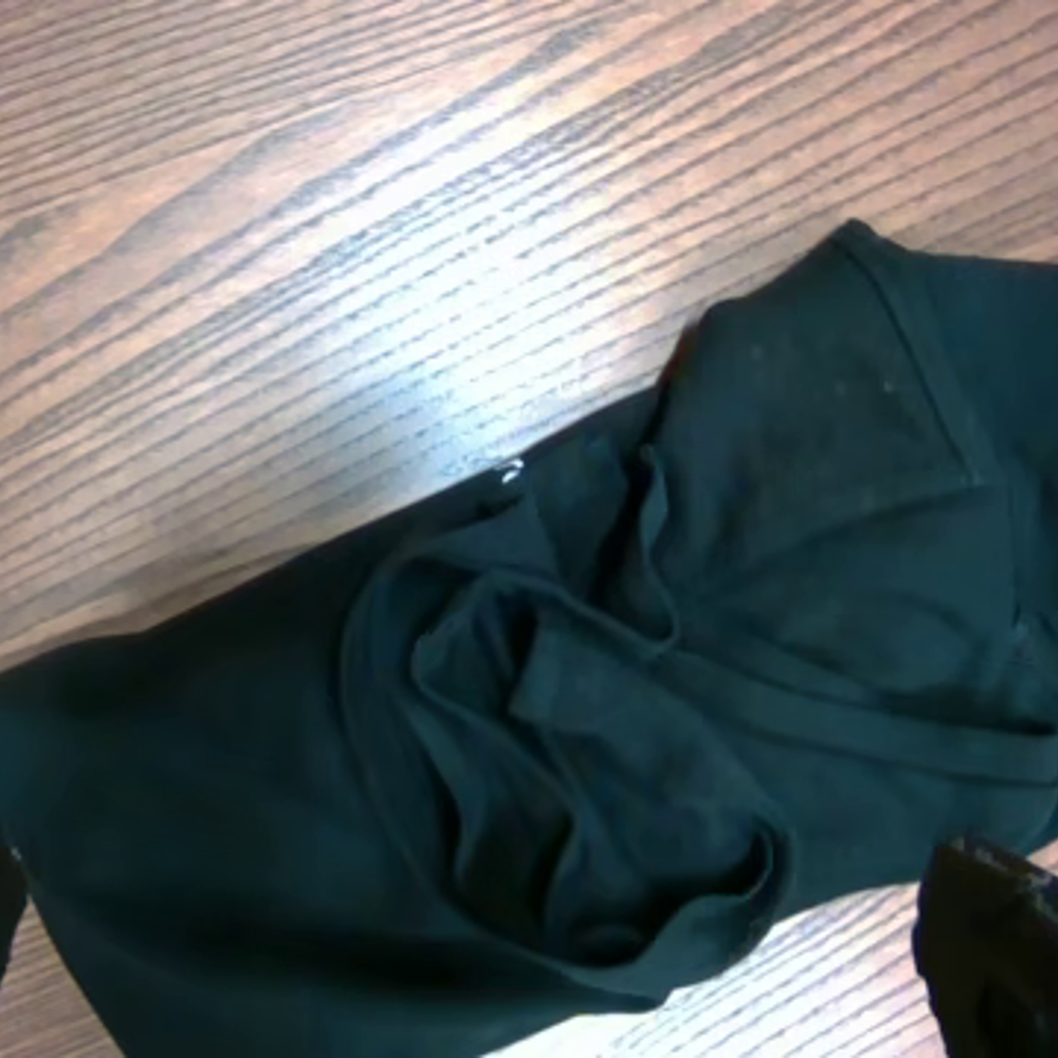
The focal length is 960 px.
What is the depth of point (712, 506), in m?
0.290
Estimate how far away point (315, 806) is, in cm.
27.1
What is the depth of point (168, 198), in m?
0.298
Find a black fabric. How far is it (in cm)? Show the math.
Pixel: (418, 806)
Endpoints: (502, 471), (751, 944)
Span in the image = sqrt((751 - 502)^2 + (944 - 471)^2) = 535 px
Physical span ≈ 15.5 cm
Depth = focal length * physical span / span in the image = 960 * 15.5 / 535 = 27.8 cm
